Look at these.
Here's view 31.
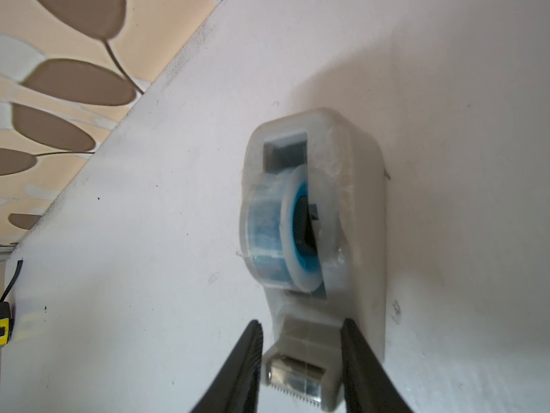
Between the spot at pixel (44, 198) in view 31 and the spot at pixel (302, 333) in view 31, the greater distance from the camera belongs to the spot at pixel (44, 198) in view 31.
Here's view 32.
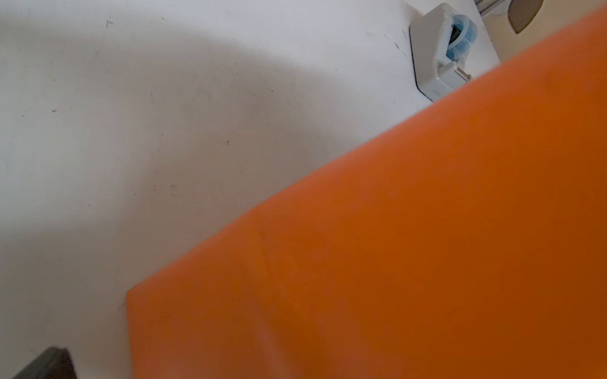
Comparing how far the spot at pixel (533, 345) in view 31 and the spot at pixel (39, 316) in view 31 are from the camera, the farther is the spot at pixel (39, 316) in view 31.
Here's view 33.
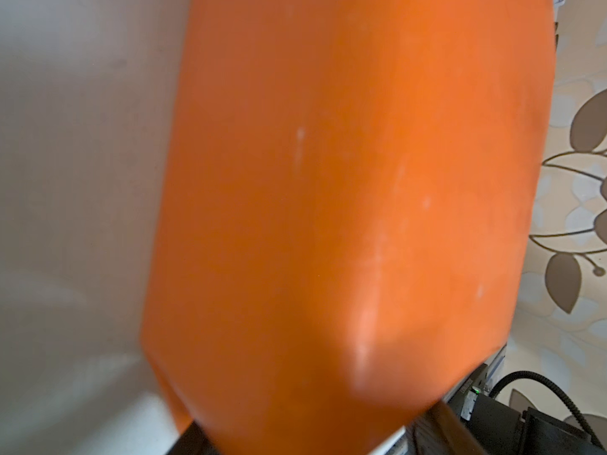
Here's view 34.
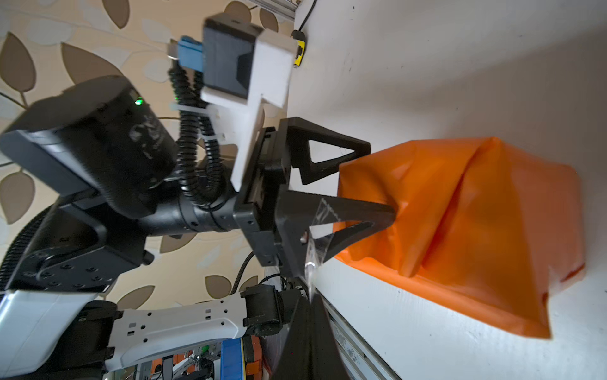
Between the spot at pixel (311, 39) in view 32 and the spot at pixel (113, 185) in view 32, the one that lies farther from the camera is the spot at pixel (311, 39) in view 32.
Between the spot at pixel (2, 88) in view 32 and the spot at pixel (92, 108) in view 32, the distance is 4.4 cm.
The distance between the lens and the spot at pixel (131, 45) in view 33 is 7.8 cm.
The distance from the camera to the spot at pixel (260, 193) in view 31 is 9.1 cm.
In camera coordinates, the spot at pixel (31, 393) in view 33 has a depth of 7.9 cm.
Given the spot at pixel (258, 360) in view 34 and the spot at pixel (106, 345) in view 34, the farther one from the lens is the spot at pixel (258, 360) in view 34.
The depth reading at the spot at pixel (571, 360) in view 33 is 51.0 cm.
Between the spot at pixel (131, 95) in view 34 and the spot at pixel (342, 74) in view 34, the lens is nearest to the spot at pixel (131, 95) in view 34.
